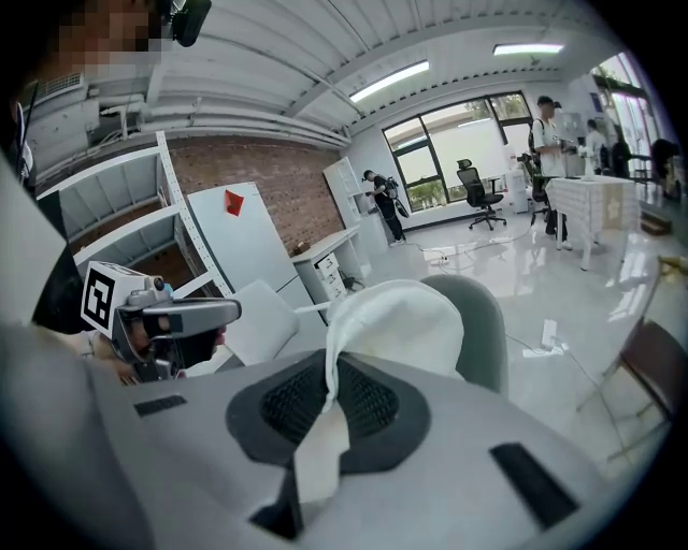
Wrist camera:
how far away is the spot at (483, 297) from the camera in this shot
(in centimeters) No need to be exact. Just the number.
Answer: 27
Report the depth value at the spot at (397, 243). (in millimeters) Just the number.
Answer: 3111
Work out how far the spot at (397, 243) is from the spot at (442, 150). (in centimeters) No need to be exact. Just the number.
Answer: 239
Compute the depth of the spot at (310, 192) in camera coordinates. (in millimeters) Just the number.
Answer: 2498
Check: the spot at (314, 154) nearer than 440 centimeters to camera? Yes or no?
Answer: yes
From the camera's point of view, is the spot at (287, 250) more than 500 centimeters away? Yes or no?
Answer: no
